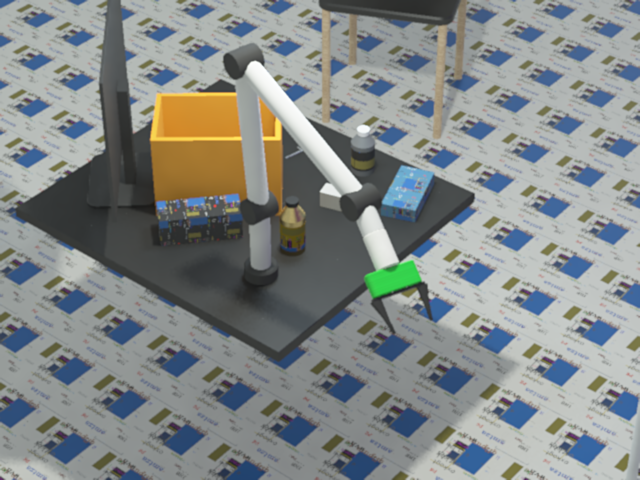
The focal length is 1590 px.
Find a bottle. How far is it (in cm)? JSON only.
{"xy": [292, 228], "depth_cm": 362.7}
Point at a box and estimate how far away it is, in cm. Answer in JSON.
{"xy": [407, 193], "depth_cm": 381.1}
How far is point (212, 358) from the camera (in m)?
4.41
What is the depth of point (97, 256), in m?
3.70
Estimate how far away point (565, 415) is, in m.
4.23
